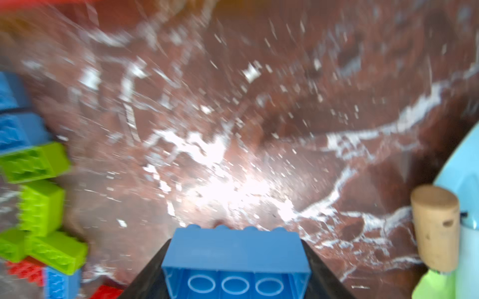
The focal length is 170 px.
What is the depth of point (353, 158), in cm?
14.9
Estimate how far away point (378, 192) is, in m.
0.154
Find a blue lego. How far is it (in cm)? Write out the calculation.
Location: (203, 265)
Endpoints: (163, 261), (308, 261)
Apparent size = 308 - 163 = 145 px
Actual size: about 5.4 cm
Depth = focal length * actual size / apparent size = 170 * 5.4 / 145 = 6.3 cm
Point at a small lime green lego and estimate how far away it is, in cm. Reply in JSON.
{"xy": [42, 162], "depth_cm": 17.9}
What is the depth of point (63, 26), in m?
0.156
